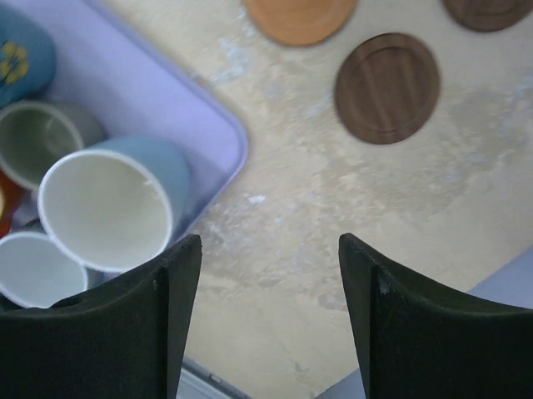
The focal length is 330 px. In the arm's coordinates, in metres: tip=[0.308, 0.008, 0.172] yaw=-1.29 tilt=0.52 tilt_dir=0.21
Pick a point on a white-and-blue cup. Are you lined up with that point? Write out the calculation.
White-and-blue cup: pixel (109, 209)
Spot straight below the gripper: (264, 155)
Offset right in the image ≈ -0.110 m
Offset up in the image ≈ -0.018 m
Image right, in the arm's axes = (cos(yaw), sin(yaw)) = (cos(-1.29), sin(-1.29)) = (0.277, -0.961)
Image up, in the arm's axes = (-sin(yaw), cos(yaw)) = (0.961, 0.277)
Move = offset right × image right + offset up × image up = -0.110 × (0.277, -0.961) + (-0.018) × (0.961, 0.277) = (-0.048, 0.101) m
Goal = tip + move = (0.308, 0.008) + (-0.048, 0.101) = (0.260, 0.109) m
Distance to move = √((-0.048)² + 0.101²) = 0.112 m
Lined up (within 0.02 m)? 0.112 ≥ 0.02, so no
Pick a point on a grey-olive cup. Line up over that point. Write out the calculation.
Grey-olive cup: pixel (42, 137)
Spot straight below the gripper: (264, 155)
Offset right in the image ≈ -0.184 m
Offset up in the image ≈ 0.023 m
Image right, in the arm's axes = (cos(yaw), sin(yaw)) = (cos(-1.29), sin(-1.29)) = (0.277, -0.961)
Image up, in the arm's axes = (-sin(yaw), cos(yaw)) = (0.961, 0.277)
Move = offset right × image right + offset up × image up = -0.184 × (0.277, -0.961) + 0.023 × (0.961, 0.277) = (-0.029, 0.183) m
Goal = tip + move = (0.308, 0.008) + (-0.029, 0.183) = (0.279, 0.191) m
Distance to move = √((-0.029)² + 0.183²) = 0.185 m
Already lined up (within 0.02 m)? 0.185 ≥ 0.02, so no
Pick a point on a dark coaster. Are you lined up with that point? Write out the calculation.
Dark coaster: pixel (387, 87)
Spot straight below the gripper: (264, 155)
Offset right in the image ≈ 0.106 m
Offset up in the image ≈ 0.060 m
Image right, in the arm's axes = (cos(yaw), sin(yaw)) = (cos(-1.29), sin(-1.29)) = (0.277, -0.961)
Image up, in the arm's axes = (-sin(yaw), cos(yaw)) = (0.961, 0.277)
Move = offset right × image right + offset up × image up = 0.106 × (0.277, -0.961) + 0.060 × (0.961, 0.277) = (0.087, -0.085) m
Goal = tip + move = (0.308, 0.008) + (0.087, -0.085) = (0.395, -0.077) m
Distance to move = √(0.087² + (-0.085)²) = 0.122 m
Lined up (within 0.02 m)? 0.122 ≥ 0.02, so no
